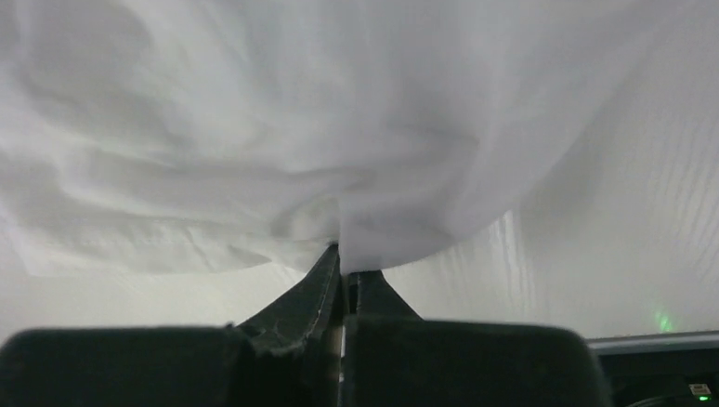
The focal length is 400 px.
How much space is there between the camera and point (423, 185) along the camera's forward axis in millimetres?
123

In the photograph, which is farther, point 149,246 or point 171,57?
point 149,246

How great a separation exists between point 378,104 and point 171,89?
2.27 inches

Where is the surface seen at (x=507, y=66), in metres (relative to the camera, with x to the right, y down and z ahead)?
(0.036, -0.034, 0.098)

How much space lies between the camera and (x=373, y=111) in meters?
0.109

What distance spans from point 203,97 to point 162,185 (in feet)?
0.126

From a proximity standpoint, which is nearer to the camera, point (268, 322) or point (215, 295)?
point (268, 322)

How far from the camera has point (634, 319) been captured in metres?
0.168

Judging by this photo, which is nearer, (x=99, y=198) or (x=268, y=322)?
(x=268, y=322)

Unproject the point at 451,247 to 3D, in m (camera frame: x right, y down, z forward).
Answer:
(0.033, 0.016, 0.144)

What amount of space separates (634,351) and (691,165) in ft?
0.375

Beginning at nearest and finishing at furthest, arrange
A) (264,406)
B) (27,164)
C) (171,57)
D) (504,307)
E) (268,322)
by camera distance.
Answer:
(264,406) → (268,322) → (171,57) → (27,164) → (504,307)

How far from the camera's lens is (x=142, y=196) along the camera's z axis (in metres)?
0.135

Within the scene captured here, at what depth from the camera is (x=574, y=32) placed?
9.1cm

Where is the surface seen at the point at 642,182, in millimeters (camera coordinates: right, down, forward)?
(85, -6, 119)

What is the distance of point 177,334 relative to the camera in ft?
0.111

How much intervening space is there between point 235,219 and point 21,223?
0.272ft

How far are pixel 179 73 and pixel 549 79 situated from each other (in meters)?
0.096

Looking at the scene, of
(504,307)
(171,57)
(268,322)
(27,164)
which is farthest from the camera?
(504,307)

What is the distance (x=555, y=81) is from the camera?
0.326 feet

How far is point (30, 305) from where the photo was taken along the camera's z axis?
0.203m

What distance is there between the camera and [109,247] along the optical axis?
151 millimetres

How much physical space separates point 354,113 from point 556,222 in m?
0.078
